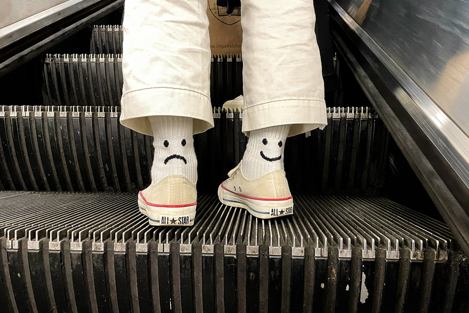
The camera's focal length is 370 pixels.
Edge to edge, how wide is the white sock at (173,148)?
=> 70 millimetres
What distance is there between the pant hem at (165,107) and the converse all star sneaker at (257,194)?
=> 232 millimetres
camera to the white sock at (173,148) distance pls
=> 671 millimetres
